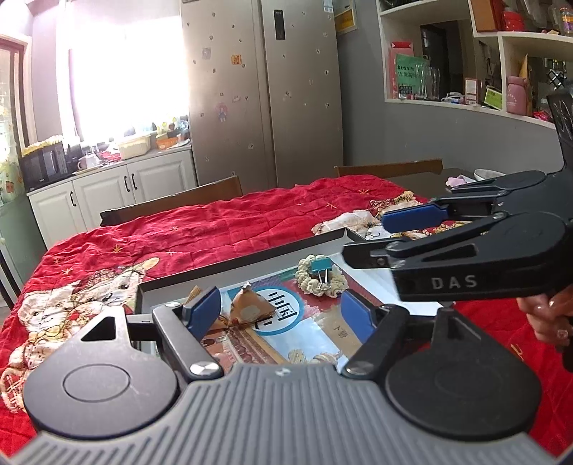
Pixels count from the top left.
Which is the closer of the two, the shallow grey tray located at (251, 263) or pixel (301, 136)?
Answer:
shallow grey tray located at (251, 263)
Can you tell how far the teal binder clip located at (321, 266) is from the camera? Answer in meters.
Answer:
0.334
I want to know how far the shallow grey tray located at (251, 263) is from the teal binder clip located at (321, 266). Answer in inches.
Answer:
3.8
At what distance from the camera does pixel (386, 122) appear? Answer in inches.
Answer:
50.8
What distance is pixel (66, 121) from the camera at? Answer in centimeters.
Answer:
148.5
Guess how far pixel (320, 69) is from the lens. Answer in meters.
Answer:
1.379
